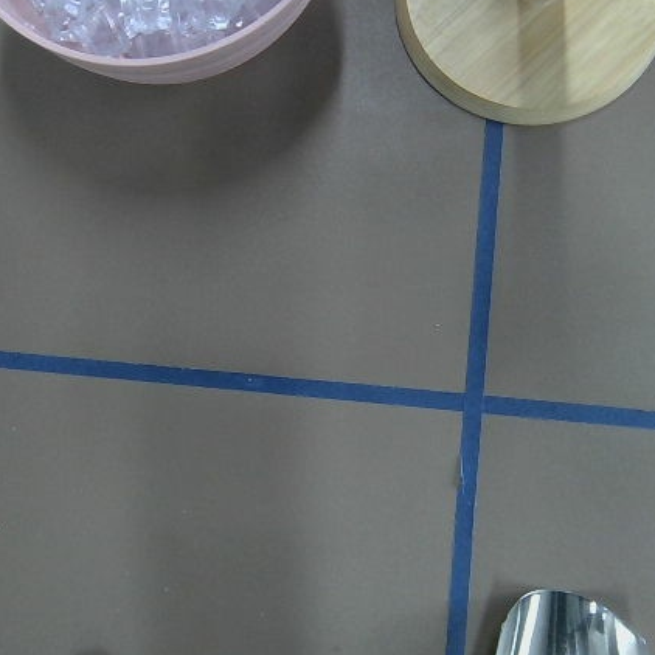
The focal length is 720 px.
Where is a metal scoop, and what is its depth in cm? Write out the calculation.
Position in the image: (564, 641)
Edge pixels: (499, 642), (644, 642)
Apparent size = 644 − 499 = 145 px
Physical size ≈ 7.5 cm
Distance from the camera = focal length × physical size ÷ apparent size = 720 × 7.5 ÷ 145 = 37.2 cm
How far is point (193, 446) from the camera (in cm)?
40.2
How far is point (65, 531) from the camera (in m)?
0.40
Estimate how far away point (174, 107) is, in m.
0.42
